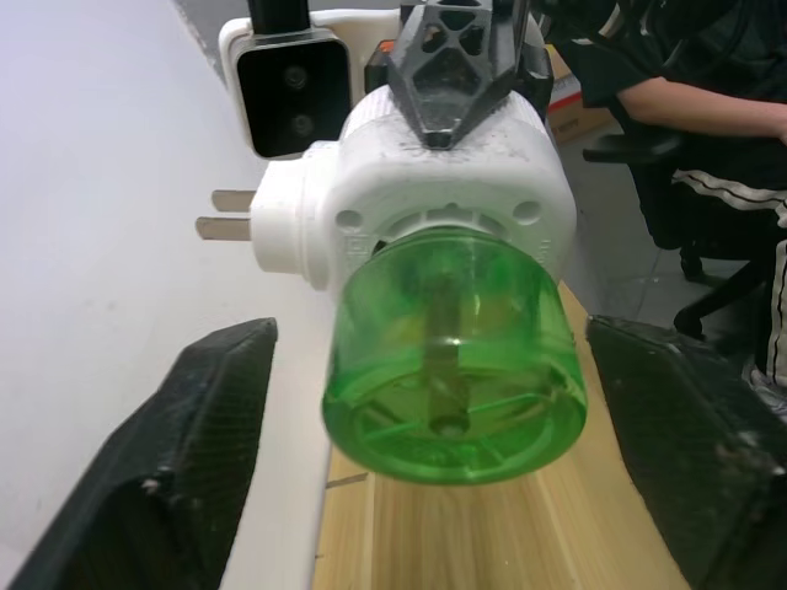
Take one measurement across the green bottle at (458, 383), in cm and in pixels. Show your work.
Real span ≈ 5.0 cm
Edge pixels: (443, 483), (481, 234)
Span in pixels = √((481 - 443)² + (483 - 234)²) = 252 px
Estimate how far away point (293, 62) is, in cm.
18.1
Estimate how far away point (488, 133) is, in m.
0.099
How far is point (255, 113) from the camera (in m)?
0.189
